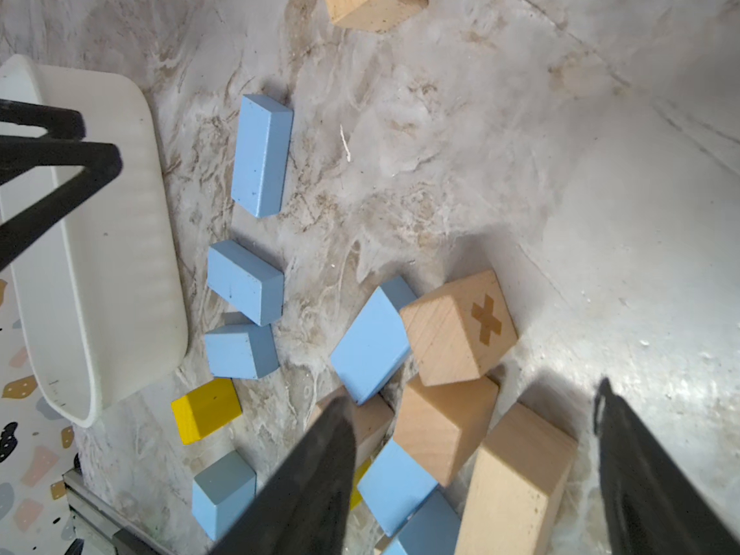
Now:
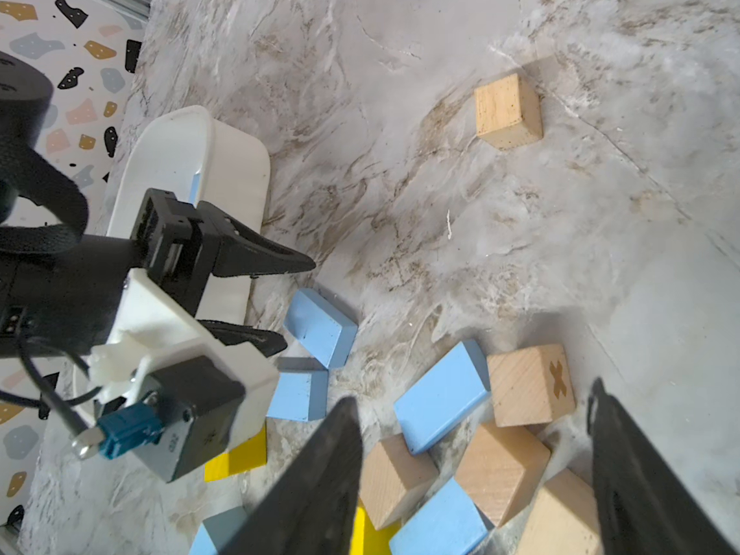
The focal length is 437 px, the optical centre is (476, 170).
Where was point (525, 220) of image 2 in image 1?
[426, 123]
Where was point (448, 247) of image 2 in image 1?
[350, 171]
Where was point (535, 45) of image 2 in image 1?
out of view
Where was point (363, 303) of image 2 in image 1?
[282, 248]
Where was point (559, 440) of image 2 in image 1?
[506, 374]
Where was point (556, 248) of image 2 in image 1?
[468, 154]
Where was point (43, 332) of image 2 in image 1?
moved
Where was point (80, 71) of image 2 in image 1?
out of view
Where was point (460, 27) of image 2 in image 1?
out of view
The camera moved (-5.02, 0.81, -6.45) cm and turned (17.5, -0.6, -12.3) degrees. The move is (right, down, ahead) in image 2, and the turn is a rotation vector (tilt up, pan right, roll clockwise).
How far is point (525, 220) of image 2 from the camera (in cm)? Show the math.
Same point in image 1: (426, 123)
Lens distortion: small
Without the rotation = (426, 123) rotated by (-17.5, 0.6, 12.3) degrees = (427, 247)
Shift in x = 427 - 525 = -98 px
Pixels from centre = 427 - 476 = -49 px
Depth = (focal length * move right - pixels from centre * move ahead) / shift = (437 * (-5.02) - (-49) * (-6.45)) / (-98) = (-2193.74 - 316.05) / (-98) = -2509.79 / (-98) = 25.6 cm
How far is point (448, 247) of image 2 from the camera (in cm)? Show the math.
Same point in image 1: (350, 171)
Lens distortion: small
Without the rotation = (350, 171) rotated by (-17.5, 0.6, 12.3) degrees = (338, 279)
Shift in x = 338 - 448 = -110 px
Pixels from centre = 338 - 476 = -138 px
Depth = (focal length * move right - pixels from centre * move ahead) / shift = (437 * (-5.02) - (-138) * (-6.45)) / (-110) = (-2193.74 - 890.1) / (-110) = -3083.84 / (-110) = 28.0 cm
